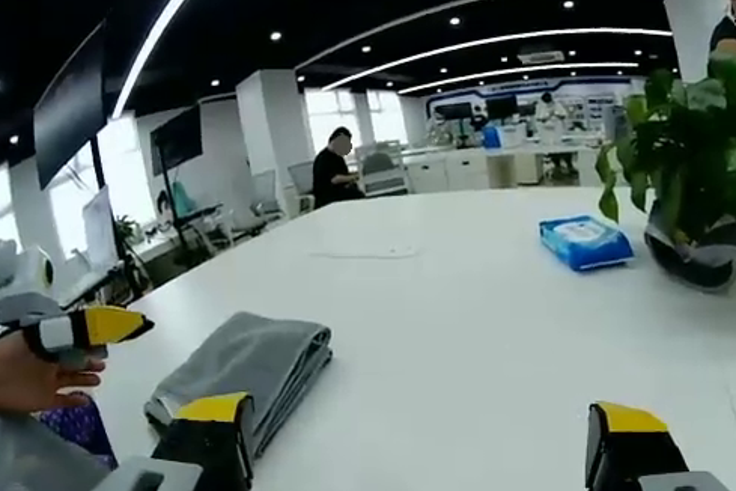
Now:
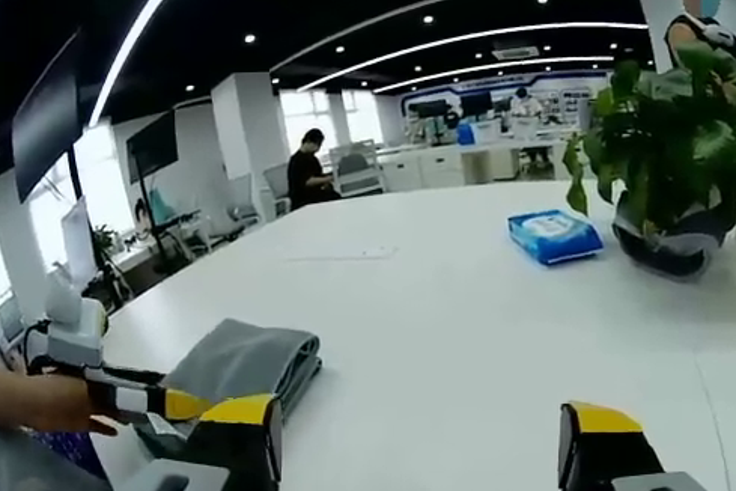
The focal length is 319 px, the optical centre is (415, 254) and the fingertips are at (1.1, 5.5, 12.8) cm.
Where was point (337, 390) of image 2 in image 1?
[347, 382]
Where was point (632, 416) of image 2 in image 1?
[659, 417]
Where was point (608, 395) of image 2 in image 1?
[635, 399]
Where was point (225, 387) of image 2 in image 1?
[236, 376]
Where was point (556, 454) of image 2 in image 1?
[583, 452]
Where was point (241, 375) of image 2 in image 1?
[253, 364]
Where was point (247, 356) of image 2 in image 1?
[259, 346]
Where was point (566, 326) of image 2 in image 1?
[597, 332]
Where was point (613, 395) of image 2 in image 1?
[639, 399]
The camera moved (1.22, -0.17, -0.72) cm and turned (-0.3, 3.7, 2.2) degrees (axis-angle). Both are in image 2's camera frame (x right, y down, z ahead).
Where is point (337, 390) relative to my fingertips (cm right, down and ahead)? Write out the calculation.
In image 1: (347, 382)
Lens distortion: small
With the camera's turn undone = (347, 382) rotated by (0.3, -3.7, -2.2) degrees = (330, 385)
Parallax in x = 330 - 337 = -7 px, too small to triangulate
Depth by eye ≈ 27.9 cm
Right of the camera ≈ -7.5 cm
Down from the camera ≈ 13.1 cm
Offset = (right, down, depth) - fingertips = (-7.5, 13.1, 27.9) - (1.1, 5.5, 12.8) = (-8.6, 7.6, 15.1) cm
Between the fingers? no
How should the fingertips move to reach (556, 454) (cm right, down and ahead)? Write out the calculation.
In image 1: (583, 452)
Lens distortion: too large to triangulate
Depth by eye ≈ 17.3 cm
Right of the camera ≈ 9.7 cm
Down from the camera ≈ 13.9 cm
Offset = (right, down, depth) - fingertips = (9.7, 13.9, 17.3) - (1.1, 5.5, 12.8) = (8.6, 8.4, 4.5) cm
Between the fingers? no
